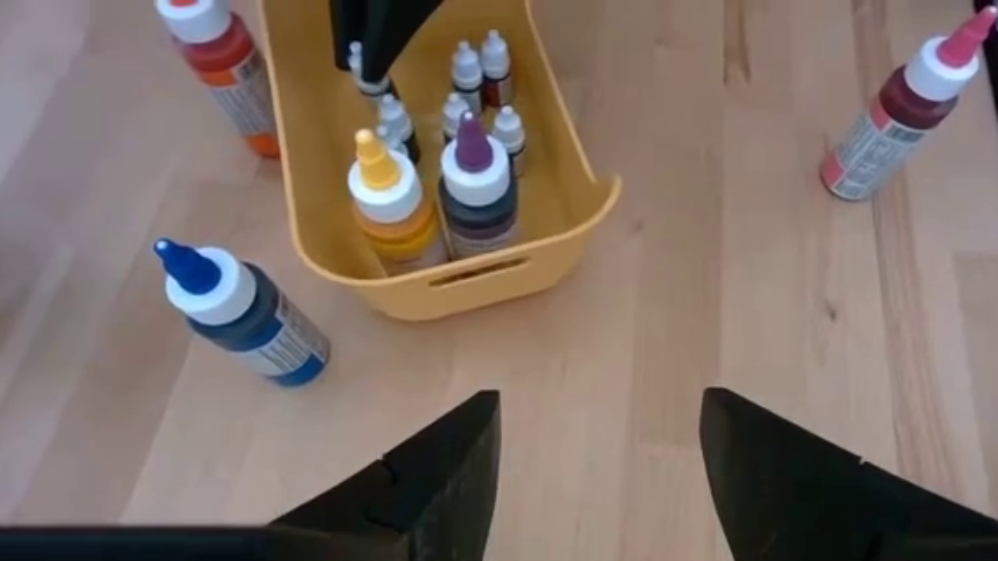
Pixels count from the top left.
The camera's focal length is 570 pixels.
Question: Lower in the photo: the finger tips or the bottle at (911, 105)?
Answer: The finger tips.

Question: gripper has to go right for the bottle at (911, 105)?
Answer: Yes.

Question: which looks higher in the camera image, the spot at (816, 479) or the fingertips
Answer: The fingertips.

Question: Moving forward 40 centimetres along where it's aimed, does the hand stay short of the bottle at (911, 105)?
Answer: No.

